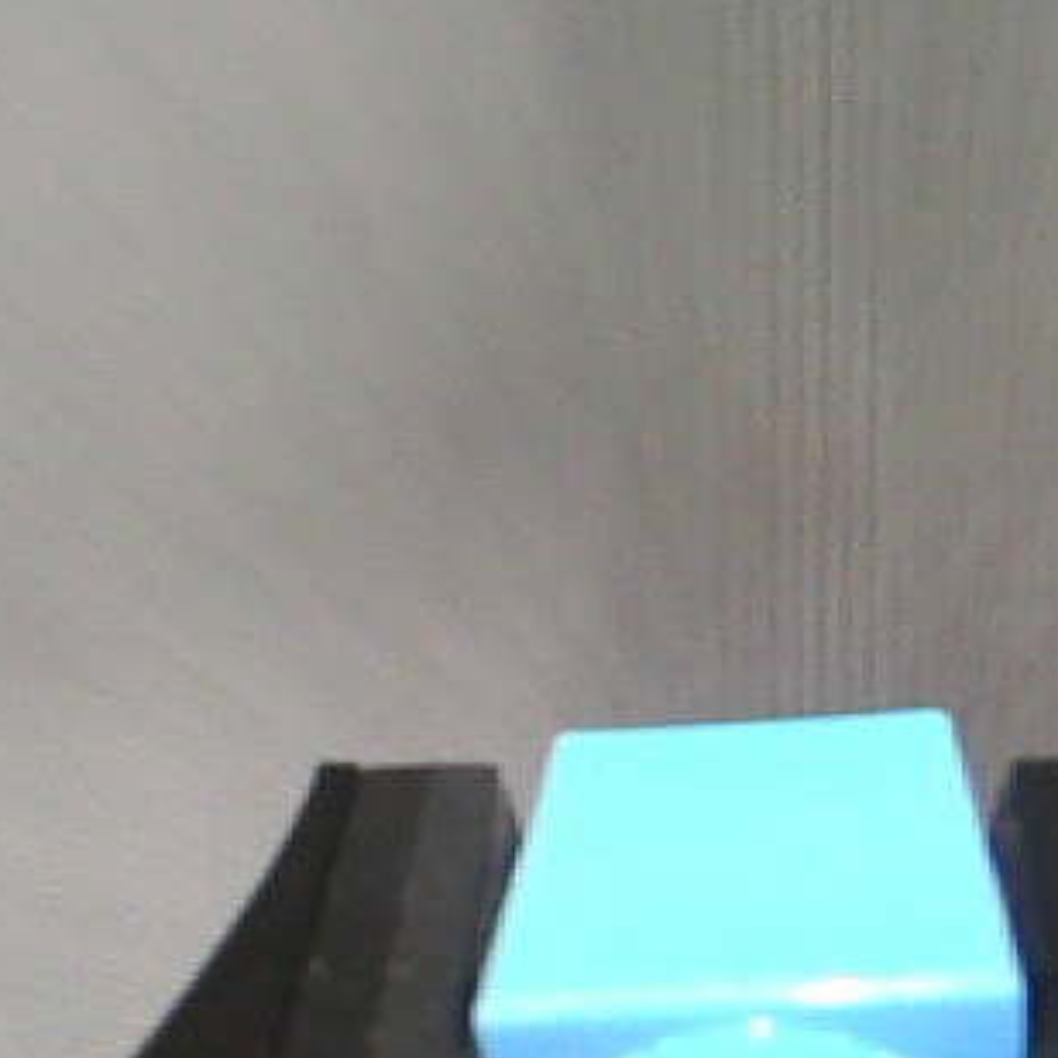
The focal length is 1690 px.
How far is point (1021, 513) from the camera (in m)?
0.16
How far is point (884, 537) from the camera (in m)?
0.16
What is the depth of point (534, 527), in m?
0.16
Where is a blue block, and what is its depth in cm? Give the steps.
Pixel: (753, 1001)
Endpoints: (475, 1011), (1021, 1011)
Span in the image = 1021 - 475 = 546 px
Actual span ≈ 2.8 cm
Depth = focal length * actual span / span in the image = 1690 * 2.8 / 546 = 8.7 cm
